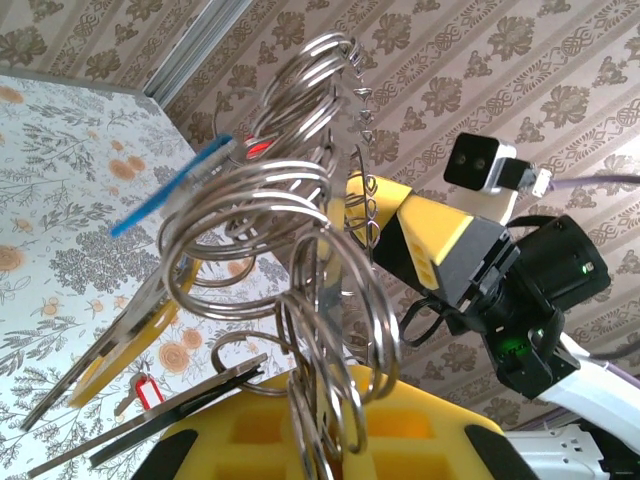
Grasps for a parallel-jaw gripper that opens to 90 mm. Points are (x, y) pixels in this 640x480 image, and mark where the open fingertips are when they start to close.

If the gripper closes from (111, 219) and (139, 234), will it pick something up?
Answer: Yes

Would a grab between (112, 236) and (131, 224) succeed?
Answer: No

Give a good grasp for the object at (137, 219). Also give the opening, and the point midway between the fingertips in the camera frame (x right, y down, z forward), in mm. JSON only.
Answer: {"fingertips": [[116, 217], [136, 234]], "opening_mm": 35, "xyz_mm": [-267, -20, 525]}

